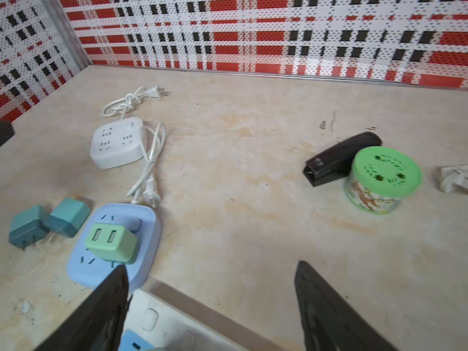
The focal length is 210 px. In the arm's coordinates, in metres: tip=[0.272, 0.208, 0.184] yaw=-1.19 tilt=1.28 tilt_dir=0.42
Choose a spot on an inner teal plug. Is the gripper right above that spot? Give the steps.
Inner teal plug: at (68, 216)
Where the gripper would land: (231, 341)
Error right in the picture: about -0.222 m
Error up in the picture: about 0.135 m
Picture right, in the arm's axes = (cos(yaw), sin(yaw)) = (cos(-1.19), sin(-1.19)) = (0.372, -0.928)
Picture up, in the arm's axes = (-sin(yaw), cos(yaw)) = (0.928, 0.372)
Move = error right * picture right + error up * picture up = -0.222 * (0.372, -0.928) + 0.135 * (0.928, 0.372) = (0.043, 0.256) m
Goal = tip + move = (0.272, 0.208) + (0.043, 0.256) = (0.315, 0.464) m
Length of the move = sqrt(0.043^2 + 0.256^2) = 0.260 m
Lined up (within 0.02 m)? 0.260 >= 0.02, so no
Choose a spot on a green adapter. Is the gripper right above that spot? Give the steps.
Green adapter: at (111, 242)
Where the gripper would land: (231, 341)
Error right in the picture: about -0.113 m
Error up in the picture: about 0.070 m
Picture right, in the arm's axes = (cos(yaw), sin(yaw)) = (cos(-1.19), sin(-1.19)) = (0.372, -0.928)
Picture up, in the arm's axes = (-sin(yaw), cos(yaw)) = (0.928, 0.372)
Move = error right * picture right + error up * picture up = -0.113 * (0.372, -0.928) + 0.070 * (0.928, 0.372) = (0.023, 0.131) m
Goal = tip + move = (0.272, 0.208) + (0.023, 0.131) = (0.295, 0.339) m
Length of the move = sqrt(0.023^2 + 0.131^2) = 0.133 m
Lined up (within 0.02 m)? 0.133 >= 0.02, so no
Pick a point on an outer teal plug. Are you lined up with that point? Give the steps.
Outer teal plug: at (28, 227)
Where the gripper would land: (231, 341)
Error right in the picture: about -0.278 m
Error up in the picture: about 0.124 m
Picture right, in the arm's axes = (cos(yaw), sin(yaw)) = (cos(-1.19), sin(-1.19)) = (0.372, -0.928)
Picture up, in the arm's axes = (-sin(yaw), cos(yaw)) = (0.928, 0.372)
Move = error right * picture right + error up * picture up = -0.278 * (0.372, -0.928) + 0.124 * (0.928, 0.372) = (0.012, 0.304) m
Goal = tip + move = (0.272, 0.208) + (0.012, 0.304) = (0.284, 0.512) m
Length of the move = sqrt(0.012^2 + 0.304^2) = 0.304 m
Lined up (within 0.02 m)? 0.304 >= 0.02, so no
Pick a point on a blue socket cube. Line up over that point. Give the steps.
Blue socket cube: at (147, 250)
Where the gripper would land: (231, 341)
Error right in the picture: about -0.093 m
Error up in the picture: about 0.082 m
Picture right, in the arm's axes = (cos(yaw), sin(yaw)) = (cos(-1.19), sin(-1.19)) = (0.372, -0.928)
Picture up, in the arm's axes = (-sin(yaw), cos(yaw)) = (0.928, 0.372)
Move = error right * picture right + error up * picture up = -0.093 * (0.372, -0.928) + 0.082 * (0.928, 0.372) = (0.042, 0.117) m
Goal = tip + move = (0.272, 0.208) + (0.042, 0.117) = (0.314, 0.325) m
Length of the move = sqrt(0.042^2 + 0.117^2) = 0.124 m
Lined up already (within 0.02 m)? 0.124 >= 0.02, so no
